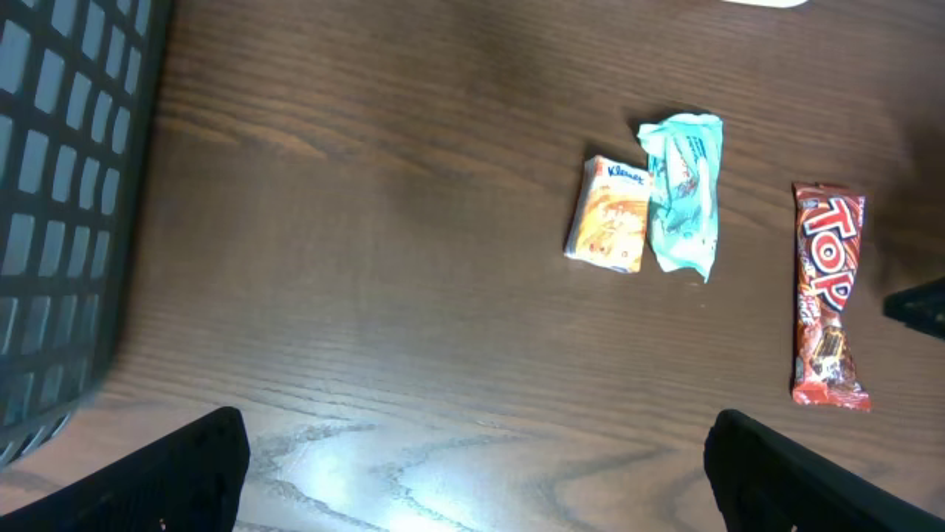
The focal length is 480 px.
Right or left: which way to slide the gripper toward the red wrapper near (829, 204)?
right

How far do I need to slide sideways to line up with the green packet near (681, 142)? A rough figure will do.
144 millimeters right

Question for the scene: gripper goes 370 millimeters ahead in its facing direction — is the red wrapper still beyond it?
no

Looking down the gripper's axis, how far ahead of the tips is the green packet? A rough figure will do.
about 270 millimeters

